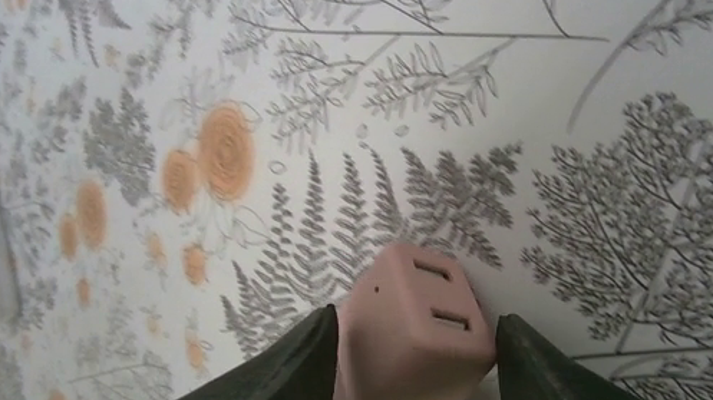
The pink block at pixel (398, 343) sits 0.133 m from the camera.
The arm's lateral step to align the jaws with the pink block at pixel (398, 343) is 0.004 m left.
